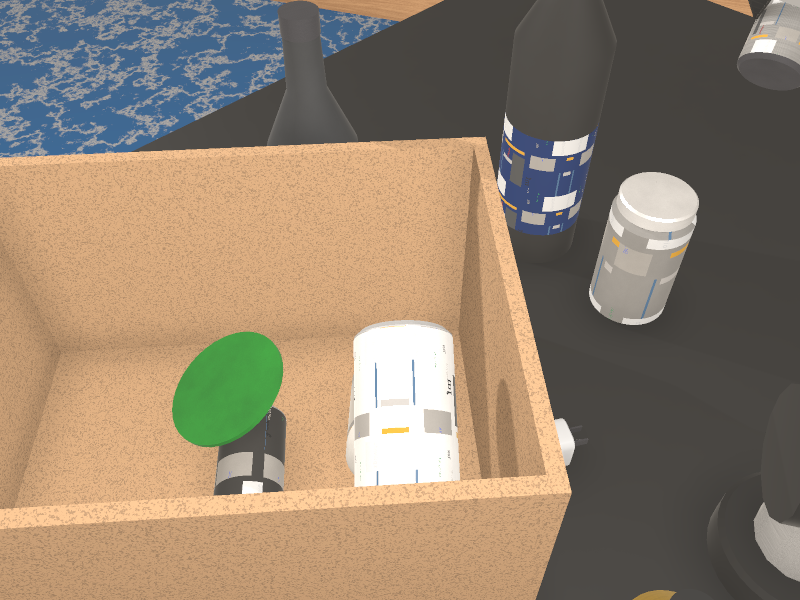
How broad is the coaster seen at (227, 389)?
Answer: 10.4cm.
How broad is the jar seen at (643, 247)?
Answer: 7.1cm.
Whats the length of the jar seen at (643, 247)
Answer: 14.6cm.
Not the pixel distance, the real one: how far is the jar seen at (643, 247) from the coaster seen at (227, 389)?
Answer: 37.6cm.
